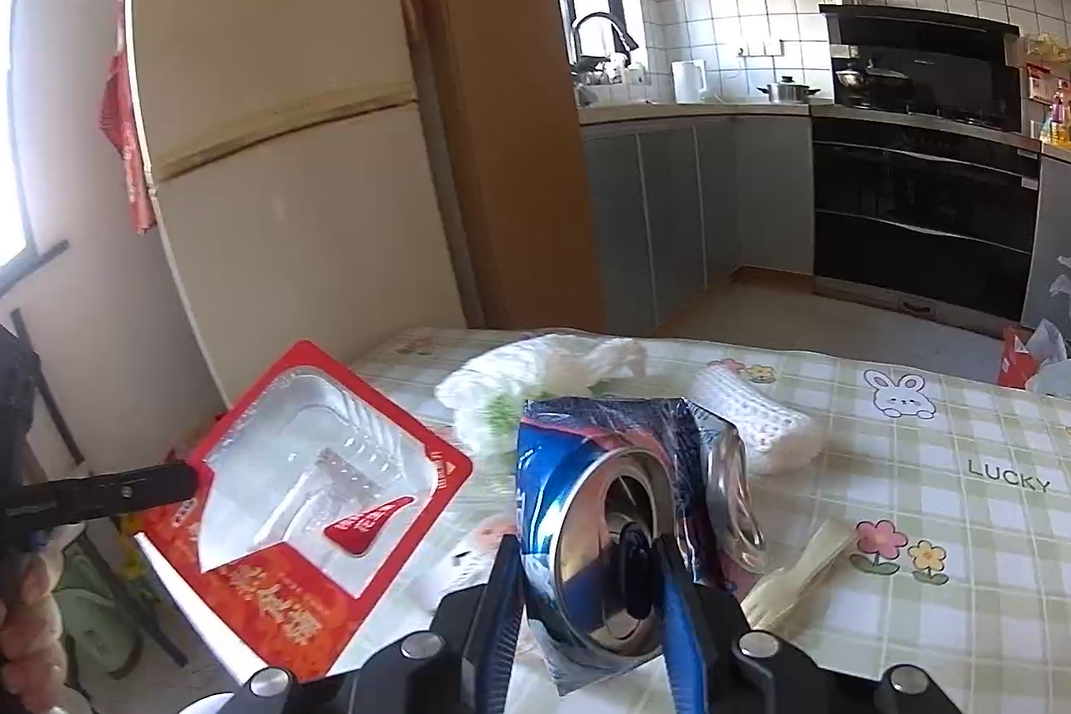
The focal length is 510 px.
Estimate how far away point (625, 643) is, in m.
0.114
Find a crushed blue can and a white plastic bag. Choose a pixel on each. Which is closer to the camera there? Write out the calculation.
Crushed blue can: pixel (607, 476), depth ≈ 11.3 cm
White plastic bag: pixel (488, 391), depth ≈ 36.7 cm
Compare the depths: 11.3 < 36.7
Closer to the camera: crushed blue can
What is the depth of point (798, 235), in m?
1.847
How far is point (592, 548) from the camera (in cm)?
11.0
